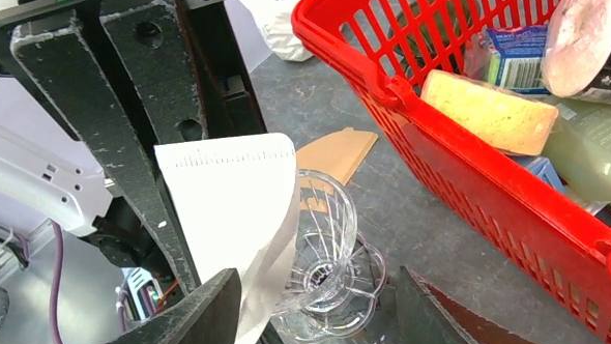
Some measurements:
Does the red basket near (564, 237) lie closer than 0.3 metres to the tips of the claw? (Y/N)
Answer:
Y
